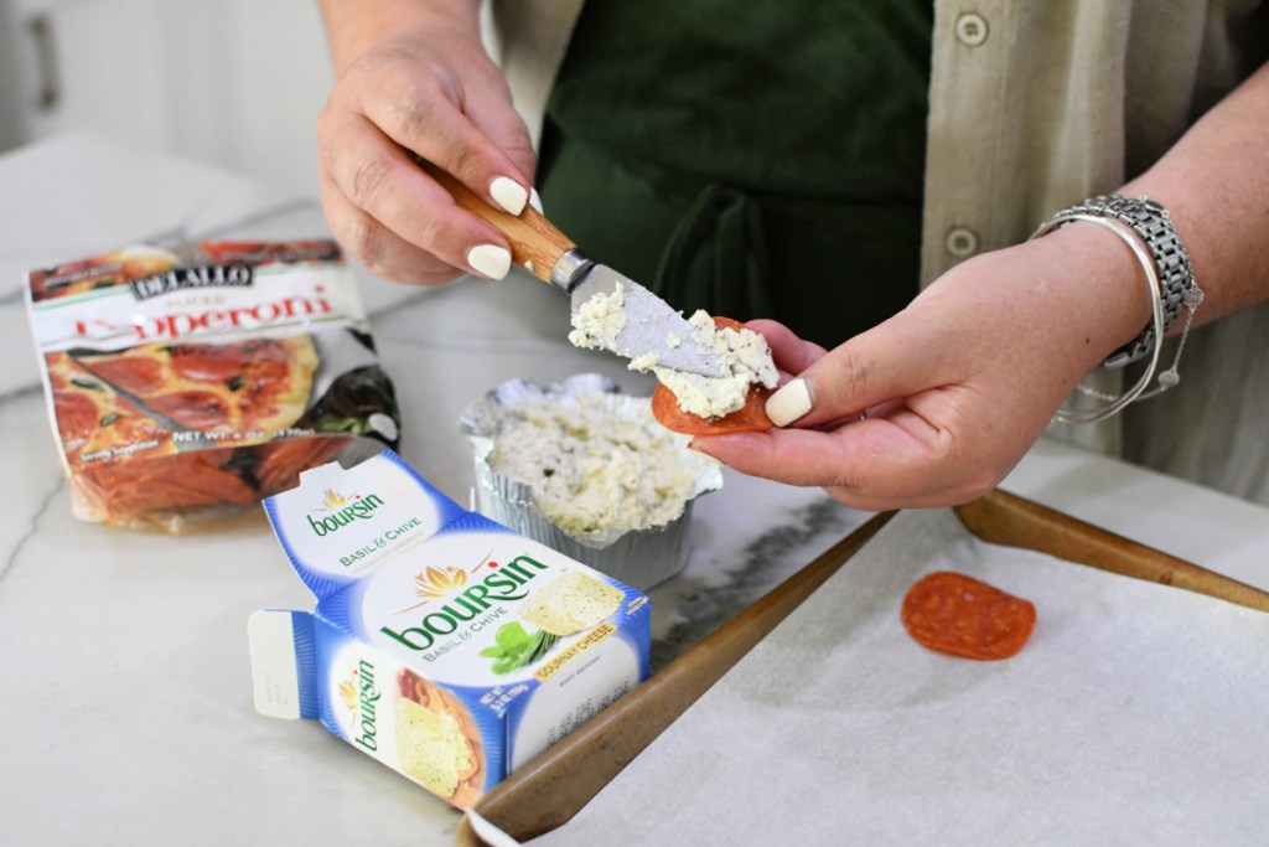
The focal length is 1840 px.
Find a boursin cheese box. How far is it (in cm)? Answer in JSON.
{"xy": [438, 630], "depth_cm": 56.8}
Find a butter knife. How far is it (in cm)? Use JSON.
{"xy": [590, 282], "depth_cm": 62.9}
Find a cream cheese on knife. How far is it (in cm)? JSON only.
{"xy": [705, 336], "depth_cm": 61.1}
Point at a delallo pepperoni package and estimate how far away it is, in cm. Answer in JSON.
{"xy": [205, 375], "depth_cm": 72.1}
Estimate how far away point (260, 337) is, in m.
0.745
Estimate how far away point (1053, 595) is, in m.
0.662
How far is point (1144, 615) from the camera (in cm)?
64.5
